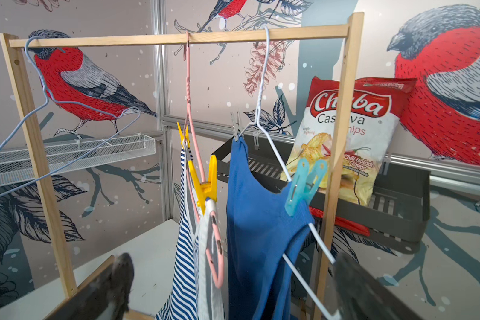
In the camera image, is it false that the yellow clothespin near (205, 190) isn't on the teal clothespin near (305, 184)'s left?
yes

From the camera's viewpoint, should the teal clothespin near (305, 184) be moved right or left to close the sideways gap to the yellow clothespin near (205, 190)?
left

